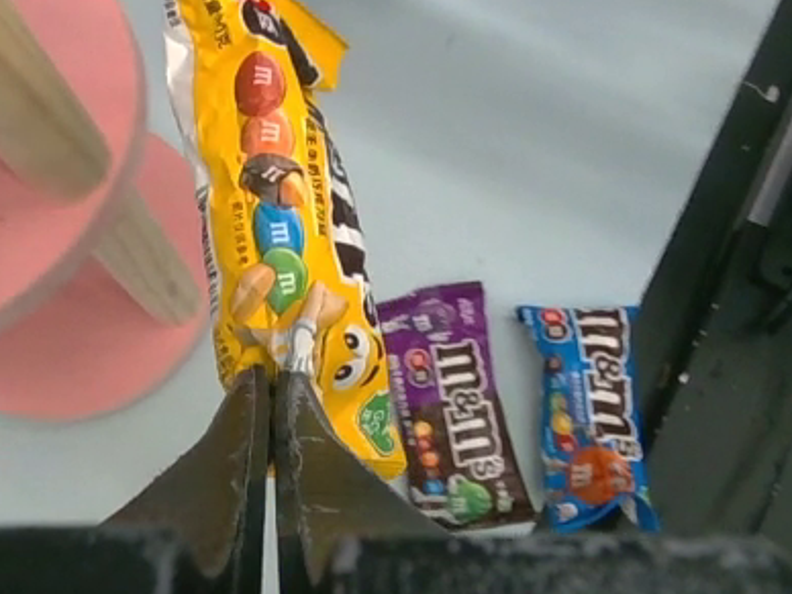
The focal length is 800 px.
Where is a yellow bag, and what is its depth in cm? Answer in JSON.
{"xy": [250, 54], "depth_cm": 17.0}
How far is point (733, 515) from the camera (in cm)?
39.5
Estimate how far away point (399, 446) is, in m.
0.175
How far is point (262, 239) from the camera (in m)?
0.155
